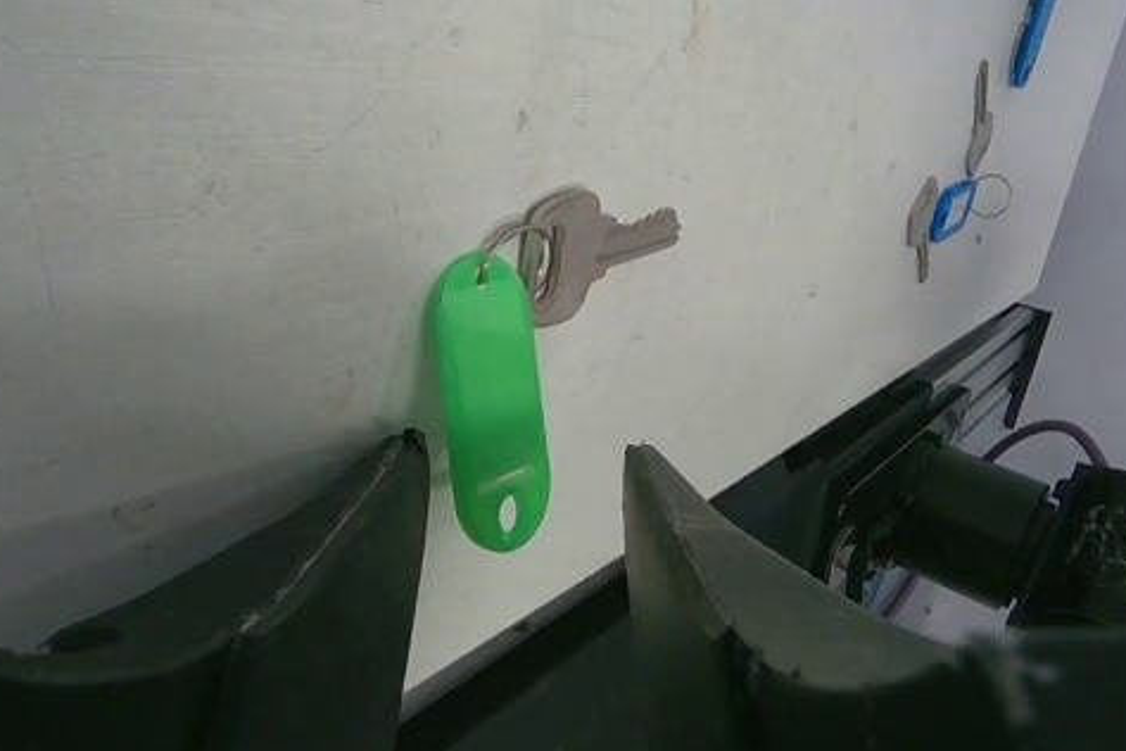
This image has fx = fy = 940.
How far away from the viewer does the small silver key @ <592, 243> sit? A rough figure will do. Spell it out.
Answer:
Seven inches
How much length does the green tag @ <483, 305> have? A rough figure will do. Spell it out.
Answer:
Two inches
